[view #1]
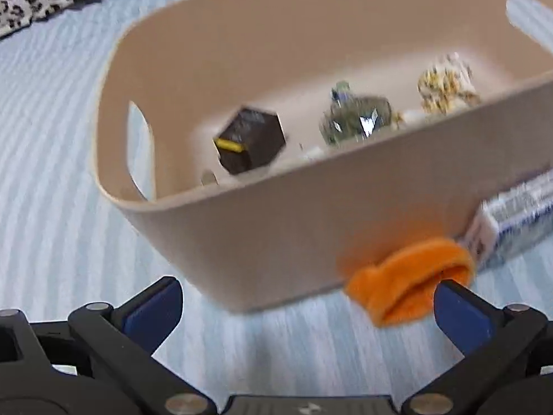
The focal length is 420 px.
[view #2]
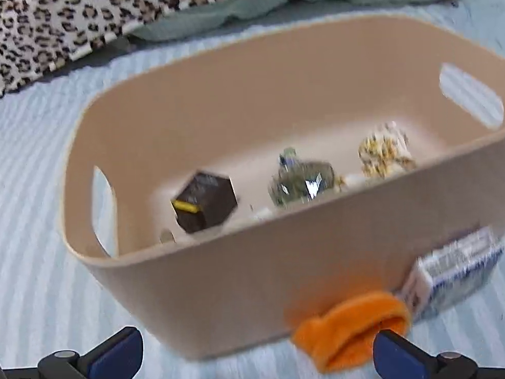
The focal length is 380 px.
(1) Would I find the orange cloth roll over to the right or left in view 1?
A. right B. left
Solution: A
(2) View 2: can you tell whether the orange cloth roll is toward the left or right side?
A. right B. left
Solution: A
